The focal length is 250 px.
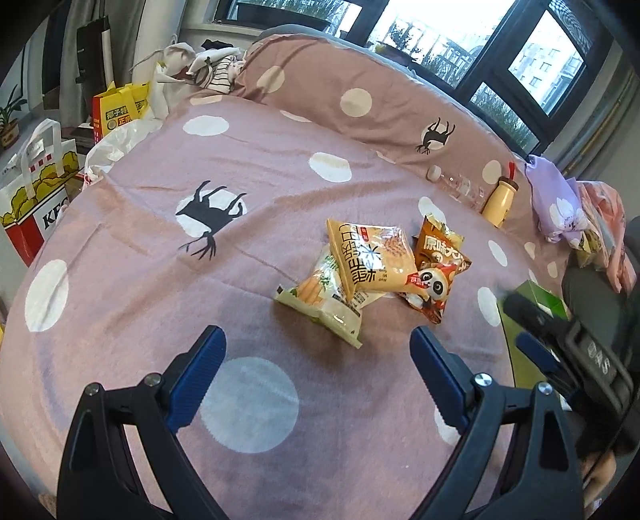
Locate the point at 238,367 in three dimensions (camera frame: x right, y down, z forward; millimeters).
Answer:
(-58, 75, 156)

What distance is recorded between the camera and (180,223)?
0.195m

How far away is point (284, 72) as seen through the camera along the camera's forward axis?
40.4 cm

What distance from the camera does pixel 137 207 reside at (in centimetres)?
17.5

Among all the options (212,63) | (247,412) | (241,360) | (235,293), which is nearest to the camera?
(247,412)

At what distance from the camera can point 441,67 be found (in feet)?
2.719

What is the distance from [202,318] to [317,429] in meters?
0.117

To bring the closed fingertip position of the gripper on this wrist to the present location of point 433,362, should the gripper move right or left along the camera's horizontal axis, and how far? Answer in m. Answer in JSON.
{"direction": "right", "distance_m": 0.045}

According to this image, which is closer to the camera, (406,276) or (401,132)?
(406,276)

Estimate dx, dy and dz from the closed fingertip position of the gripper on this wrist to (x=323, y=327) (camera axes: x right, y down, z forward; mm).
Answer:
(2, 20, 71)

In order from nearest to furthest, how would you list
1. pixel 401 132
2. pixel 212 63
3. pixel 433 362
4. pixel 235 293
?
pixel 433 362, pixel 235 293, pixel 212 63, pixel 401 132

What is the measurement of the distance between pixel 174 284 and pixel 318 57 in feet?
1.681

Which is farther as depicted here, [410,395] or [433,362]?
[410,395]

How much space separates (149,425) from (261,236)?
195 mm

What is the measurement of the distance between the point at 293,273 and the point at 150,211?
5.84 inches

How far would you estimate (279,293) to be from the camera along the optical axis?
0.198 metres

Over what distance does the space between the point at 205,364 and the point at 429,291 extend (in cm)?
22.0

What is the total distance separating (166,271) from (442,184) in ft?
1.854

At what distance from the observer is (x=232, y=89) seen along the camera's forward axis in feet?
1.353

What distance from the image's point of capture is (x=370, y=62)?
15.62 inches

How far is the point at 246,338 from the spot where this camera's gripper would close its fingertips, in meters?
0.071

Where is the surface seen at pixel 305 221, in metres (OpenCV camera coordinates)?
(-0.017, -0.043, 0.262)

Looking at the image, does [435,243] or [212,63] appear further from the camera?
[212,63]

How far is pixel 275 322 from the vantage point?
0.615 ft

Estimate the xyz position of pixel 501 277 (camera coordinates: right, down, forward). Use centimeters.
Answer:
(35.0, 3.0, 38.2)

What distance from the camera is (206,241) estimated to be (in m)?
0.189

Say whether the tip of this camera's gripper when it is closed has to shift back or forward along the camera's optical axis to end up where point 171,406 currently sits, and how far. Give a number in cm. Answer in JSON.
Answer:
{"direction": "back", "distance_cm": 7.2}
